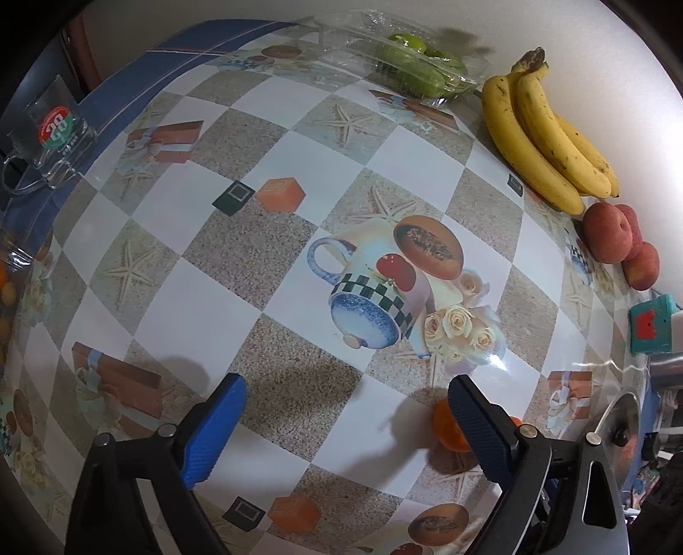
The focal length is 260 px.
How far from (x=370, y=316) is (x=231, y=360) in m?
0.08

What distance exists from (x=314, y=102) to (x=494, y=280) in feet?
0.67

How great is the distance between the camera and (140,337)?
0.411 feet

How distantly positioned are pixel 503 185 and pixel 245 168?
217 millimetres

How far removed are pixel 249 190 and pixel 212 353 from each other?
4.18 inches

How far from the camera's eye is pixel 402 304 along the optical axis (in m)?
0.15

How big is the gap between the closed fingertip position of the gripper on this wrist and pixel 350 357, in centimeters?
1.5

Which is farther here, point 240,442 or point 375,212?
point 375,212

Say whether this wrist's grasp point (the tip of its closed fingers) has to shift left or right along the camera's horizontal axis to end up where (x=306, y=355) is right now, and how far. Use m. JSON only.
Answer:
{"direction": "left", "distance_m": 0.022}

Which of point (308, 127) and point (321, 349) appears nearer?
point (321, 349)

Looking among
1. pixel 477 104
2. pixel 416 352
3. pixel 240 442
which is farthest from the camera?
pixel 477 104

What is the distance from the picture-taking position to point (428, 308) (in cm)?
15.7

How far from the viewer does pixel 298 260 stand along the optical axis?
0.495ft

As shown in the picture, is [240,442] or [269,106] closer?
[240,442]

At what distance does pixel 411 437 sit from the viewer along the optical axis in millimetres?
139

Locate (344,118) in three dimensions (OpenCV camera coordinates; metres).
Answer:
(-0.001, -0.150, 0.177)

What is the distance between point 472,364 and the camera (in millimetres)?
154

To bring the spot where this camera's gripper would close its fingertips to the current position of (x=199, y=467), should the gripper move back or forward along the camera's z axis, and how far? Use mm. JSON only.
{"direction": "back", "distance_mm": 70}

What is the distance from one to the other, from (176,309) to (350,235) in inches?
4.59

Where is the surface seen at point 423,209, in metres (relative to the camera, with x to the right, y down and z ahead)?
(0.054, -0.064, 0.170)

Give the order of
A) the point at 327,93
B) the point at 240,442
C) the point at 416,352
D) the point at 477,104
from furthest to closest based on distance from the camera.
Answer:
the point at 477,104, the point at 327,93, the point at 416,352, the point at 240,442

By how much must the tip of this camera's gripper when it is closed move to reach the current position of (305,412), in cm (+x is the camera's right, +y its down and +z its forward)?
(-2.2, 2.7, 0.4)

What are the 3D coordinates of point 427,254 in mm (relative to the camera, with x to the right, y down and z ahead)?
(53, -30, 164)

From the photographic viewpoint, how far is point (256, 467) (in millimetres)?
122

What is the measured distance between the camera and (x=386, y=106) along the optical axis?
0.19 m

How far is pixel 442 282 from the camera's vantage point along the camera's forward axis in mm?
162

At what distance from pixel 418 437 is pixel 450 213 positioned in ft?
0.51
